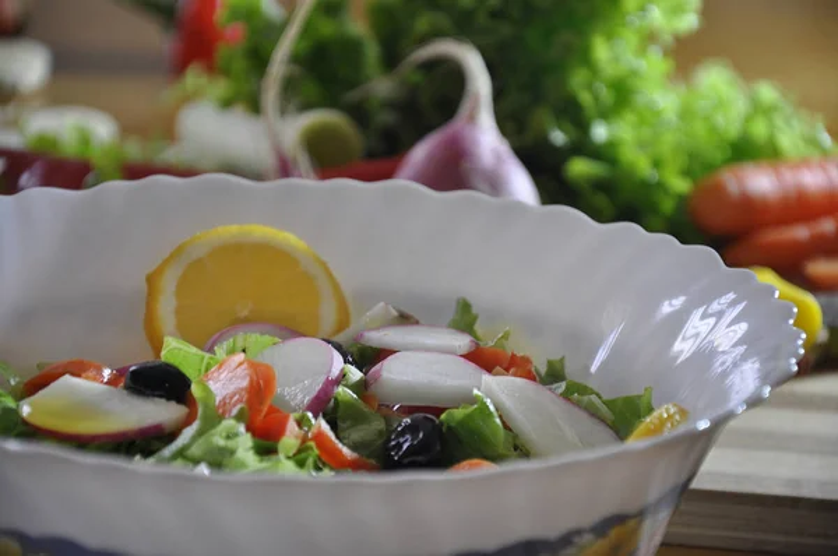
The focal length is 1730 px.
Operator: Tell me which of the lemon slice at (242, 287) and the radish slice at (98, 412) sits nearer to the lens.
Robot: The radish slice
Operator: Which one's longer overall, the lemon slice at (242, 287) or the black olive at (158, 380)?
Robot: The lemon slice
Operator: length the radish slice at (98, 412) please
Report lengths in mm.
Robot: 43 mm
